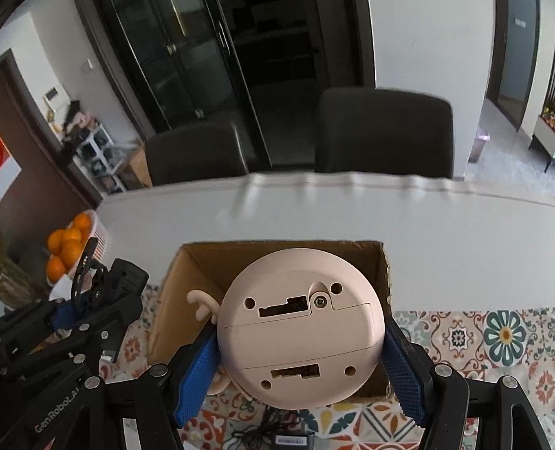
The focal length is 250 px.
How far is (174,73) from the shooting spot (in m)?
1.294

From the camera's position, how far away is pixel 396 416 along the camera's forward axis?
22.4 centimetres

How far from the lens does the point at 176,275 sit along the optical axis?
27.8 centimetres

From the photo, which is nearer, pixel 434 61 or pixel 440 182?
pixel 440 182

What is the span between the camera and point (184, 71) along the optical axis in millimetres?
1288

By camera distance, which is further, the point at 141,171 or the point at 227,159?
the point at 141,171

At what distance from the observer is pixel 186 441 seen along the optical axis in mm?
258

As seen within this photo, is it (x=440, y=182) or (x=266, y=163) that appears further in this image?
(x=266, y=163)

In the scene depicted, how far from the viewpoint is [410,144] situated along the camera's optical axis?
0.568 m

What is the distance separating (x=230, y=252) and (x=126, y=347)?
1.090 feet

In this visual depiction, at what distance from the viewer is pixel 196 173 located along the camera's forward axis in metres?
0.686

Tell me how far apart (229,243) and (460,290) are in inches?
13.67

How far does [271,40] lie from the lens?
2.440 meters

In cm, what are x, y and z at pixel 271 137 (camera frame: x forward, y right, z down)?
(209.4, -5.7, -76.0)

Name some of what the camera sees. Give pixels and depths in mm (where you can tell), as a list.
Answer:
- cardboard box [183,295]
- pink round toy [300,333]: 88 mm

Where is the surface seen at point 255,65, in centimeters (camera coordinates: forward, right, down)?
(272.3, -31.8, -204.1)

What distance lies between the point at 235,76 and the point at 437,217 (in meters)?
1.327

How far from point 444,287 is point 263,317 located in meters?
0.350
